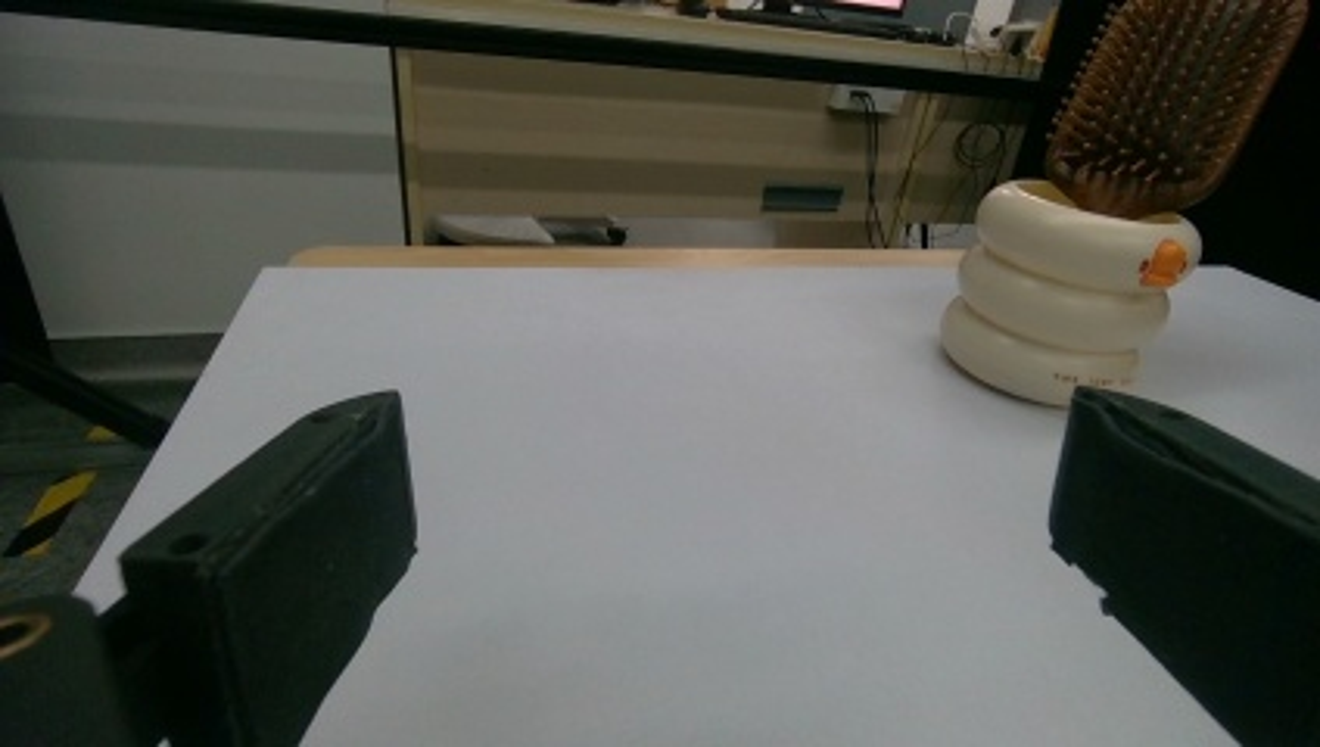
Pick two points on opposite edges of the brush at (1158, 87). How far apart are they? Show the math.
Physical size: about 8.6 cm
Endpoints: (1088, 50), (1245, 132)
Size in the image = sqrt((1245 - 1088)^2 + (132 - 50)^2) = 177 px
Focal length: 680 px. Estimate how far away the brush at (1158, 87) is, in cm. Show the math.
Distance from the camera = focal length * physical size / size in the image = 680 * 8.6 / 177 = 33.0 cm
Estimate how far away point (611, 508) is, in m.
0.248
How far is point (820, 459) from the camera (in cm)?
28.9
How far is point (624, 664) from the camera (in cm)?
19.2
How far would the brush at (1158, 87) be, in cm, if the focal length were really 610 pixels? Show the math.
Distance from the camera = focal length * physical size / size in the image = 610 * 8.6 / 177 = 29.6 cm
